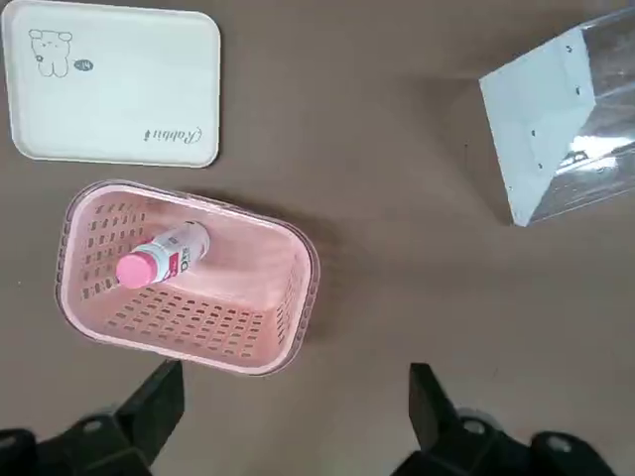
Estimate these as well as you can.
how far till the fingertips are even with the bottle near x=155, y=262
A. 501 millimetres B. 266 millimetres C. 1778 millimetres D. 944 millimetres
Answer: B.
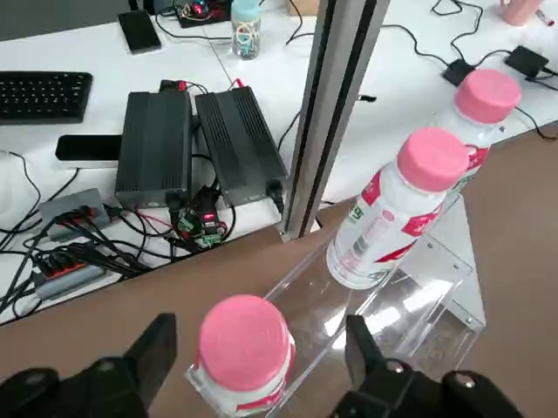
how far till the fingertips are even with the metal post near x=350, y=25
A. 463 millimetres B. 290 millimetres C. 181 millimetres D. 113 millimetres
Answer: D.
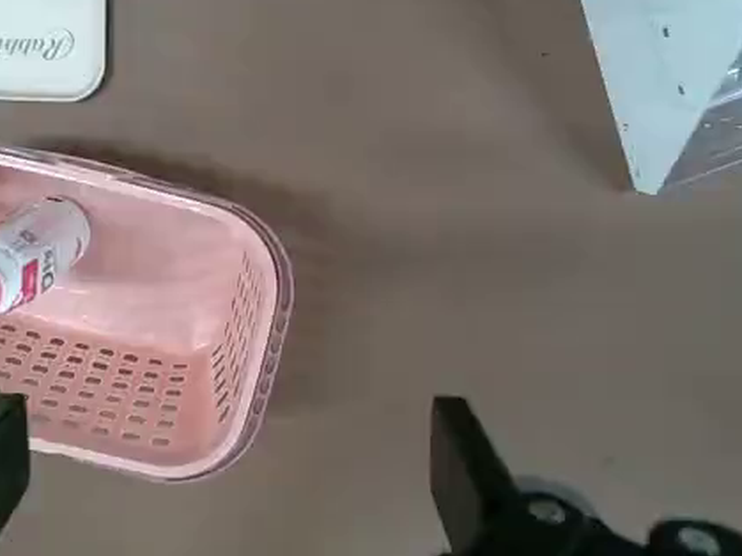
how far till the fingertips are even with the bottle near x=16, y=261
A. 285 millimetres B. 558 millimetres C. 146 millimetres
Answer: A.
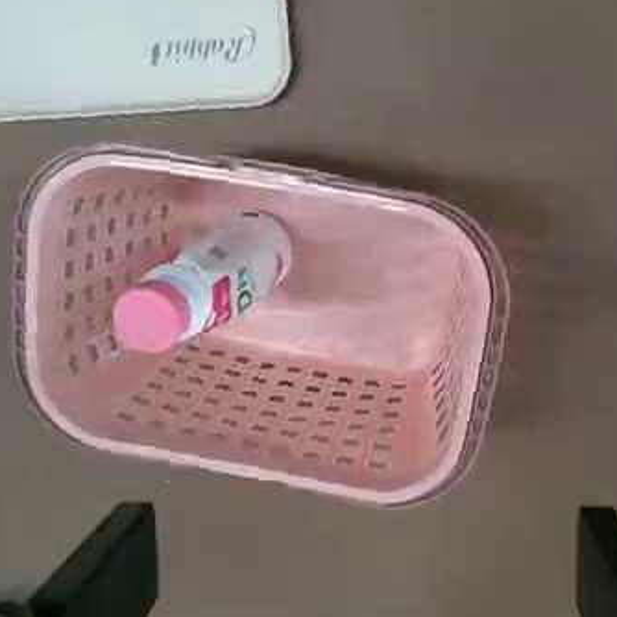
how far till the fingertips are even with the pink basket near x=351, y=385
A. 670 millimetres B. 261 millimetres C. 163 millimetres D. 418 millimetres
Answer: D.
